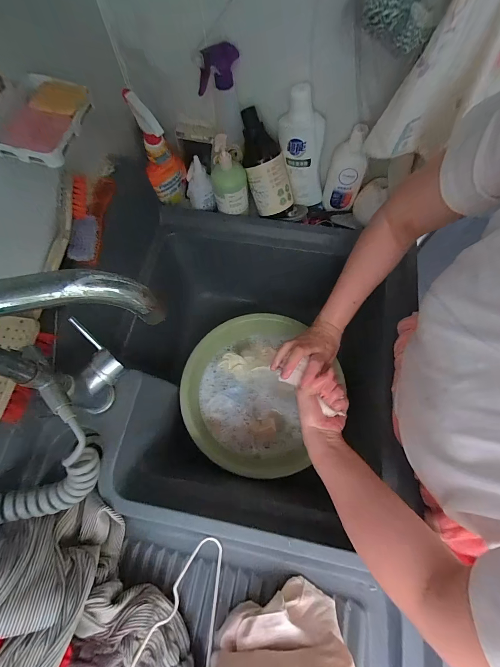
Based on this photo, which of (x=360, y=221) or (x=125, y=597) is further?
(x=360, y=221)

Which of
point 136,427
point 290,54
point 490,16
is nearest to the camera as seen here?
point 490,16

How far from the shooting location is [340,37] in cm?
60.2

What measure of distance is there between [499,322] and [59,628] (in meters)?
0.501

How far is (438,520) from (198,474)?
0.373 metres

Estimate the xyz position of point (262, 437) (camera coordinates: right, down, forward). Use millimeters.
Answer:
(29, 231, 641)

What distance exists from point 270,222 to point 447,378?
0.504 m

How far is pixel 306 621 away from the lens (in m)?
0.349

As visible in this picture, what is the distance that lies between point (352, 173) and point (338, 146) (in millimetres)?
66

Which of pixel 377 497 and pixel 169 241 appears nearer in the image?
pixel 377 497

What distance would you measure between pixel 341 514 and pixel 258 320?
1.432 ft

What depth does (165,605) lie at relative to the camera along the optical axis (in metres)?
0.355

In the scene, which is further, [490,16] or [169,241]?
[169,241]

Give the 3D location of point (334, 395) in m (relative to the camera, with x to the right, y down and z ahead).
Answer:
(0.136, 0.100, 0.462)

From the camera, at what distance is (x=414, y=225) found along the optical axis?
42.2 centimetres

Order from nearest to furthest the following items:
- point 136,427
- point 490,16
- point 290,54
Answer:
point 490,16 < point 136,427 < point 290,54

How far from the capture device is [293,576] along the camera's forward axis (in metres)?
0.380

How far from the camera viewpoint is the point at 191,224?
67.1 cm

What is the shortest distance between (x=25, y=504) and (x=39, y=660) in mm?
146

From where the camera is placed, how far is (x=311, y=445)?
0.425 metres

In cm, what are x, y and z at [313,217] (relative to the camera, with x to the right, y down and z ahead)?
(15.1, -27.8, 68.7)

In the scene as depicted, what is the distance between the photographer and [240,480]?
532 millimetres

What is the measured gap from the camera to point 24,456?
40.0 centimetres
